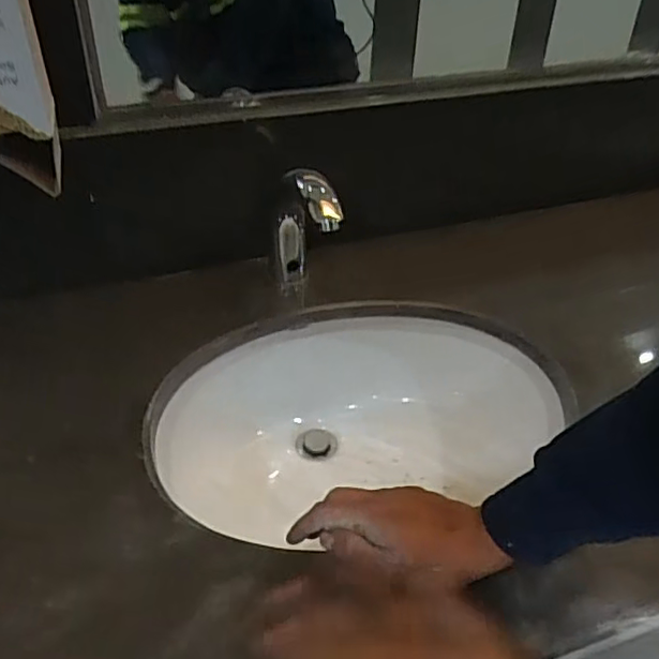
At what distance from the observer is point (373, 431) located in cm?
88.1

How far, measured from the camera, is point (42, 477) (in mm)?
563

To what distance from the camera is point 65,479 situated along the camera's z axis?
0.563 m

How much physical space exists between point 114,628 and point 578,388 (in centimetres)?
49.7

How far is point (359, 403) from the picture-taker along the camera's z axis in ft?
2.927

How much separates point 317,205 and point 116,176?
0.254 metres

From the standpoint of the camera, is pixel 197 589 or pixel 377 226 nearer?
pixel 197 589

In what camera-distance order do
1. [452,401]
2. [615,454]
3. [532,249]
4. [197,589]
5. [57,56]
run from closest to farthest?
[615,454] < [197,589] < [57,56] < [452,401] < [532,249]

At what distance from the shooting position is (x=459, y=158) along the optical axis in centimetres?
98.0

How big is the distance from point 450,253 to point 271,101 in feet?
1.222

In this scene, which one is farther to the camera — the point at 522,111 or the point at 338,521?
the point at 522,111

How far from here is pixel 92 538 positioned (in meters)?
0.519

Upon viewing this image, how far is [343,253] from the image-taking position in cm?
92.7

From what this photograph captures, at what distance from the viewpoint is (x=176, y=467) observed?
0.737m

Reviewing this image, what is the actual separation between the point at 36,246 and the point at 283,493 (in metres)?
0.410

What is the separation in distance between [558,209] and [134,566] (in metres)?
0.825

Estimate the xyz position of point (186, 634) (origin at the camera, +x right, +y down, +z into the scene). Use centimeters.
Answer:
(-10.2, 21.8, 46.3)

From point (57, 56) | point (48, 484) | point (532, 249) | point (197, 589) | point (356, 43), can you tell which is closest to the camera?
point (197, 589)

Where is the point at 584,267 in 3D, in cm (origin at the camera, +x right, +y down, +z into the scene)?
(41.6, -10.2, 104.1)

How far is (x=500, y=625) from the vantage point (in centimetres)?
46.4

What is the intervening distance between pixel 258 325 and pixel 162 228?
201 millimetres

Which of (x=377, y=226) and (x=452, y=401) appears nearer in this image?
(x=452, y=401)

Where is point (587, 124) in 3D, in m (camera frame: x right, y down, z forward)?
(0.417, -0.331, 1.021)
